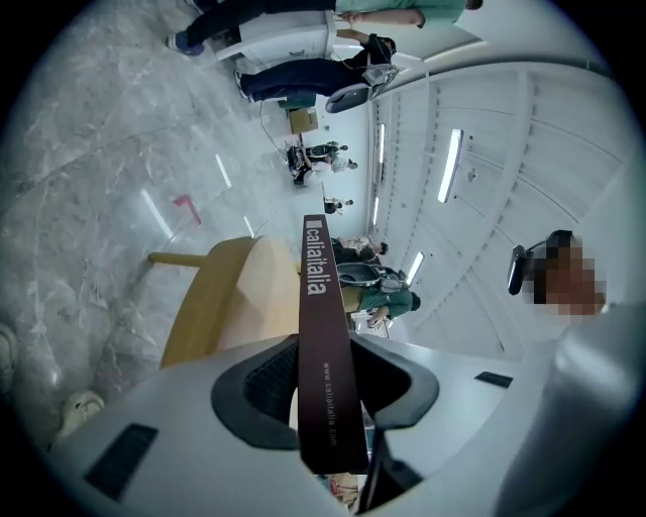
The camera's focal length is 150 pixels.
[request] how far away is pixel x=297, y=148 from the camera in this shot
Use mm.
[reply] 2373 mm or so.
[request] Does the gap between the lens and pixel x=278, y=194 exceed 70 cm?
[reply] Yes.
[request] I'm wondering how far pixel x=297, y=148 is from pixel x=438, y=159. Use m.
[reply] About 2.623 m.
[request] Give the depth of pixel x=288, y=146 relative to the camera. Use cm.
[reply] About 250.0 cm from the camera.
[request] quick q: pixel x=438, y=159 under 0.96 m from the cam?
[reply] No.
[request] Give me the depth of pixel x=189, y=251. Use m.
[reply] Estimated at 0.510 m.
